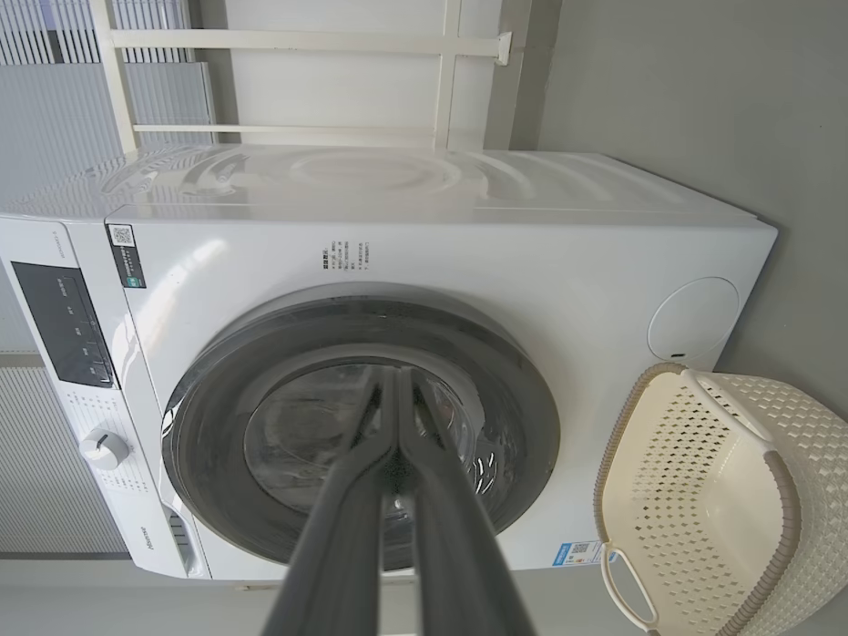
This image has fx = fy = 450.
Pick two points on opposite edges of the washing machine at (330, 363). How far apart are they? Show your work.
Actual span ~ 75.2 cm
Edge pixels: (45, 363), (714, 363)
Span in pixels = 714 - 45 = 669 px
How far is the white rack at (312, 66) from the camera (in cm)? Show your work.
Actual span ~ 77.6 cm
Edge pixels: (103, 66), (454, 66)
Span in pixels = 454 - 103 = 351 px
Depth = focal length * actual span / span in pixels = 450 * 77.6 / 351 = 99.5 cm
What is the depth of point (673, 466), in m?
0.540
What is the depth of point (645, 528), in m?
0.545
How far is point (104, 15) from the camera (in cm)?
89.1
